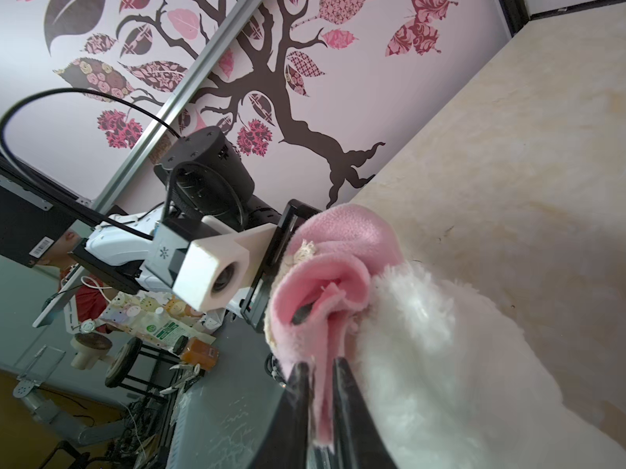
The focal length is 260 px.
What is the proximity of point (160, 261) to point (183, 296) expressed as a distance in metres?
0.023

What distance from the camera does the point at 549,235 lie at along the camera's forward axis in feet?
1.020

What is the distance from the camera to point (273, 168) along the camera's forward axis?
682 mm

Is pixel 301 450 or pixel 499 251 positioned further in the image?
pixel 499 251

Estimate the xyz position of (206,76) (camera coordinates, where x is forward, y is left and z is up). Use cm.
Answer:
(56.6, 23.2, 32.4)

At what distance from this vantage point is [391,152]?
0.717m

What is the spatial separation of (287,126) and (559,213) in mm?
540

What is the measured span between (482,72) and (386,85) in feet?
0.701

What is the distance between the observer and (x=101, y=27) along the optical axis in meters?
0.497

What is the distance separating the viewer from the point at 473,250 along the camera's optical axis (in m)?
0.369

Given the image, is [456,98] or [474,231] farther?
[456,98]

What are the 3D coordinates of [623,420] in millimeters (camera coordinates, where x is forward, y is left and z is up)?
(208, -245, -137)

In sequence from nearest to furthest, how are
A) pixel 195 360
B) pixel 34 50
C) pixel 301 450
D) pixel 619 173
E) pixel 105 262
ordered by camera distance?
pixel 301 450 → pixel 619 173 → pixel 105 262 → pixel 34 50 → pixel 195 360

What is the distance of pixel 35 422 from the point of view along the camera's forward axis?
2.156 metres

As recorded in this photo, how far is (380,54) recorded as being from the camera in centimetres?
60.4

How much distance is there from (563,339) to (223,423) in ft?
1.896

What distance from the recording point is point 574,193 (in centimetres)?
31.5
